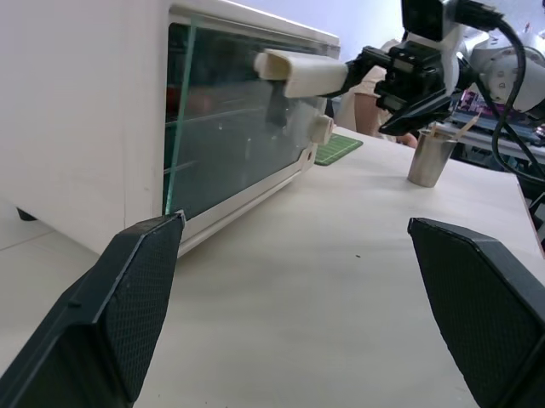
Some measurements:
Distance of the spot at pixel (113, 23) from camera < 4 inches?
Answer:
No.
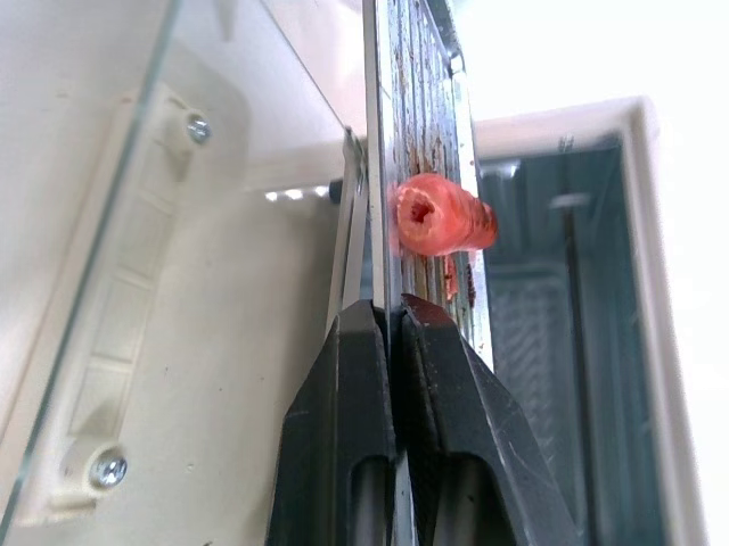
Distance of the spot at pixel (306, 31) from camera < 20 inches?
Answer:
Yes.
